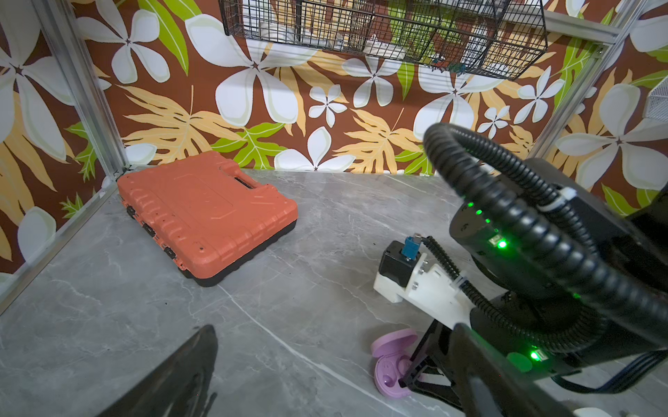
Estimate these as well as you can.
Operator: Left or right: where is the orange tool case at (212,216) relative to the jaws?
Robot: left
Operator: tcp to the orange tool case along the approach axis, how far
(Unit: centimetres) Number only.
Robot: 26.1
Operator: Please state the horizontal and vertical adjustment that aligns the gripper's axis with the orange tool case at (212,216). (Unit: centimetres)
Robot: 18.3 to the left, then 8.9 down
